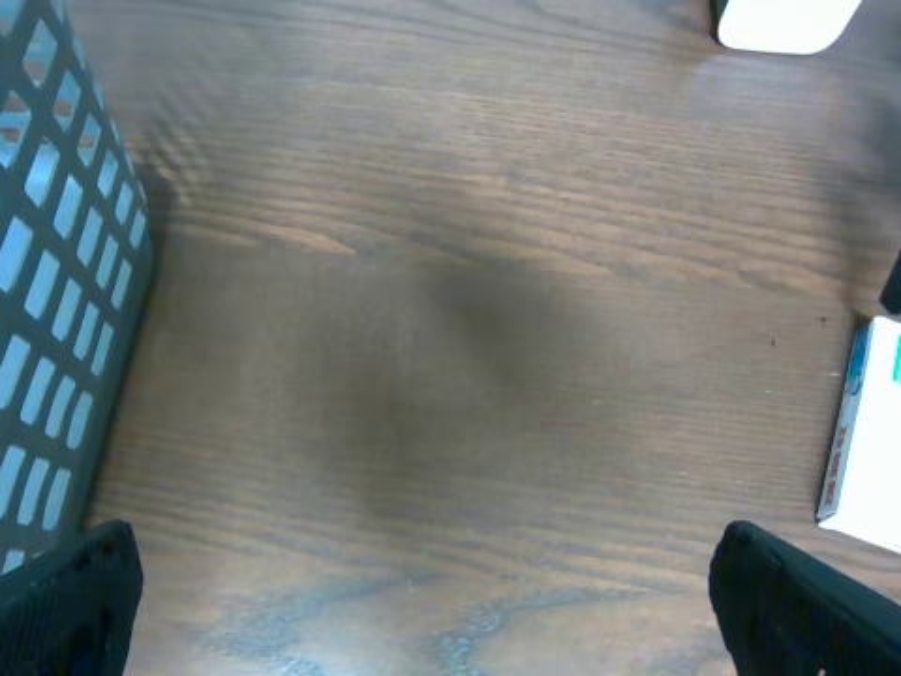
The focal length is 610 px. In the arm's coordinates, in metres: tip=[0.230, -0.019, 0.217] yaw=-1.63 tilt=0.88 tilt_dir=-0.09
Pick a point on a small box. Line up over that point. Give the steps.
Small box: at (890, 491)
Going straight down, the gripper lands at: (404, 596)
Gap right in the image ≈ 0.245 m
Gap up in the image ≈ 0.049 m
Image right, in the arm's axes = (cos(yaw), sin(yaw)) = (cos(-1.63), sin(-1.63)) = (-0.059, -0.998)
Image up, in the arm's axes = (-sin(yaw), cos(yaw)) = (0.998, -0.059)
Move = gap right × image right + gap up × image up = 0.245 × (-0.059, -0.998) + 0.049 × (0.998, -0.059) = (0.034, -0.247) m
New position = tip + move = (0.230, -0.019) + (0.034, -0.247) = (0.264, -0.266) m
Length of the move = √(0.034² + (-0.247)²) = 0.249 m
Lined up before moving (within 0.02 m)? 0.249 ≥ 0.02, so no
